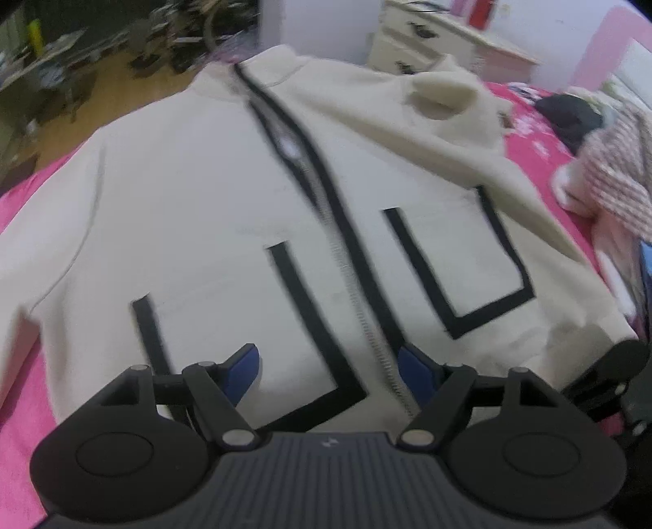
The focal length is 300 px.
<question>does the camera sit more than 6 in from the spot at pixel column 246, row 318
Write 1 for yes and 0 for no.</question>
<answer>1</answer>
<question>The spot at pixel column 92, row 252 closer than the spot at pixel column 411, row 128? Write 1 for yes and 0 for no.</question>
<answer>1</answer>
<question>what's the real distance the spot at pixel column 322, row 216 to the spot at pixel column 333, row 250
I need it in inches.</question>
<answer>They're about 1.3 in apart.</answer>
